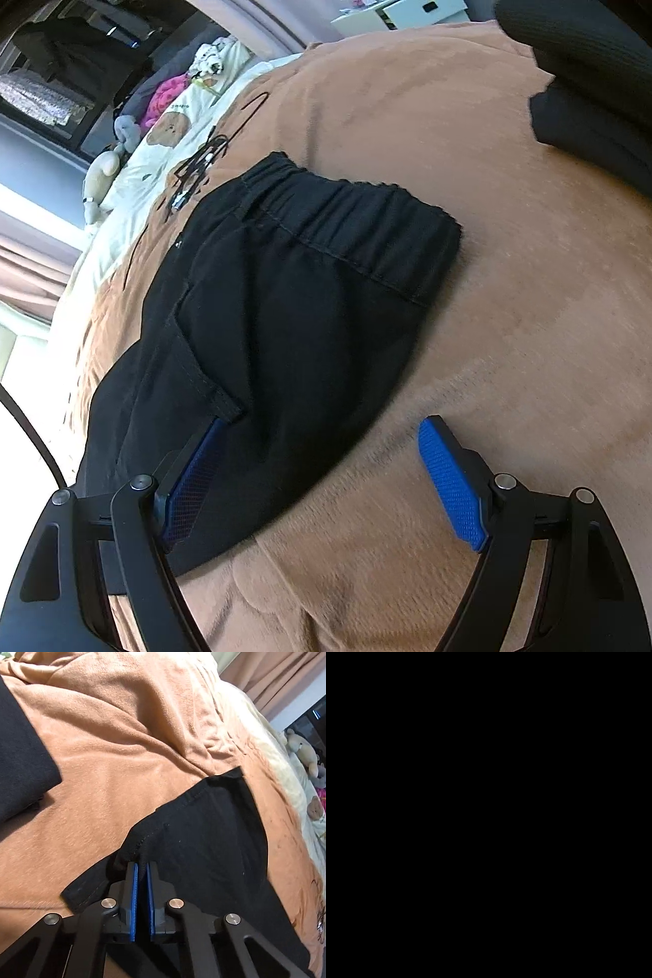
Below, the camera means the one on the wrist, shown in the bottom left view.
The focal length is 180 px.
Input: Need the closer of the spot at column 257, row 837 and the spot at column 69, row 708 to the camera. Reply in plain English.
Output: The closer one is the spot at column 69, row 708.
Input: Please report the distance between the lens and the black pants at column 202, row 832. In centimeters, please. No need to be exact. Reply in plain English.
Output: Close to 21 cm.
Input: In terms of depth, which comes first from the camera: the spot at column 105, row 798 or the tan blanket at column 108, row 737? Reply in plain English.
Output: The spot at column 105, row 798, I think.
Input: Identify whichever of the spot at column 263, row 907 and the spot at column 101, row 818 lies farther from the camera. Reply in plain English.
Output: The spot at column 263, row 907, I'd say.
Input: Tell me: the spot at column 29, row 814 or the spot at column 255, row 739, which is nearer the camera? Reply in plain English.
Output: I'd say the spot at column 29, row 814.
